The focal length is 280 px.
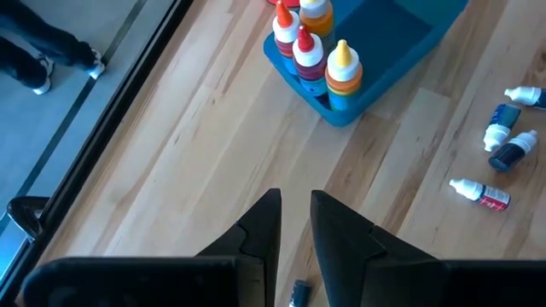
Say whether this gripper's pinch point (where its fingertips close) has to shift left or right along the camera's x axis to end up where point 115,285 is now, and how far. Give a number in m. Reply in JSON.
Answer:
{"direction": "left", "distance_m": 0.030}

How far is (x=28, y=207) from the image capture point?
401 mm

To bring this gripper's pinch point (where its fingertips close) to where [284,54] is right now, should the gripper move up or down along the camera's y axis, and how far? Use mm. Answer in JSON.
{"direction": "up", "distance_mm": 126}

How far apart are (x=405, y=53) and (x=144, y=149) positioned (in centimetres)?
37.1

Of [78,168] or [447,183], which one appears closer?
[447,183]

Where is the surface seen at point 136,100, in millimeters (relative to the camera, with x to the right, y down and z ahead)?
(-215, -86, 425)

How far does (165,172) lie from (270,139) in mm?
153

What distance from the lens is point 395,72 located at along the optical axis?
28.5 centimetres

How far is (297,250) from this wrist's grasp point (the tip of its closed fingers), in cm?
21.8

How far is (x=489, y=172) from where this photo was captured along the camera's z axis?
277mm

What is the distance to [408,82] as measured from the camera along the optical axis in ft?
1.051

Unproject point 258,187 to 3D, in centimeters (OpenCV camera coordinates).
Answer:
(-1.9, 3.9, 33.9)

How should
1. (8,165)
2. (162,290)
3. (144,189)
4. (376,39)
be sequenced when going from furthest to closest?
(8,165) → (144,189) → (376,39) → (162,290)

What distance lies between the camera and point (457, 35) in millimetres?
318

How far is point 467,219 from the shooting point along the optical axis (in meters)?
0.272

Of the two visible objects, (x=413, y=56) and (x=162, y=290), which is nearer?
(x=162, y=290)

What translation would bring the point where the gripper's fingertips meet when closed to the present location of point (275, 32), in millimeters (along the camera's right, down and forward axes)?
(-9, -140, 162)

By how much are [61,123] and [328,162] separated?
6.390 feet

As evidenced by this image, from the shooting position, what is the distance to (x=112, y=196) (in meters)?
0.394

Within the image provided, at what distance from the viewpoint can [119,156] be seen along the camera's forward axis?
0.408 metres

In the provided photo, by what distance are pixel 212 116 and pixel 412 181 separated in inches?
10.35

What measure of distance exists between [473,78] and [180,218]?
15.12 inches

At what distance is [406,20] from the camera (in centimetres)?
33.8

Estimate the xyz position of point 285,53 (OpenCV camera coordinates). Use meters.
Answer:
(0.011, -0.107, 0.288)

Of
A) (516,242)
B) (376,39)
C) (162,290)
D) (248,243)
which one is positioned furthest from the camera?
(376,39)

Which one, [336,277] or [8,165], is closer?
[336,277]

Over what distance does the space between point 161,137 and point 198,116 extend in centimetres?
6.3
